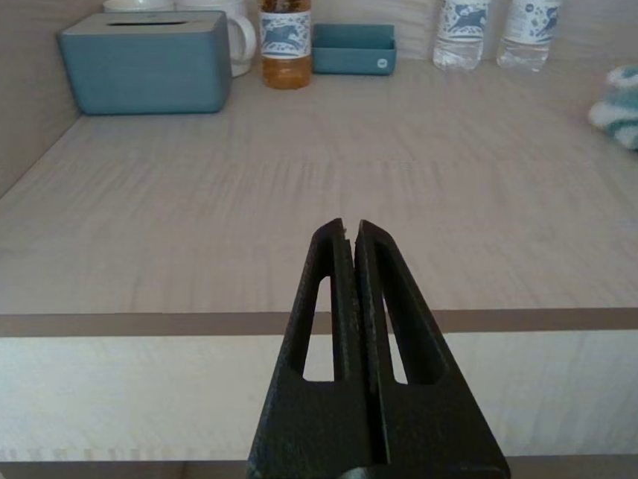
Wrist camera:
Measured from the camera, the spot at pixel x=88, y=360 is 294 mm away.
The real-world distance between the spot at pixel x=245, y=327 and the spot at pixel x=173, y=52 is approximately 343 mm.
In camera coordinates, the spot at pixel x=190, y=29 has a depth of 498 mm.
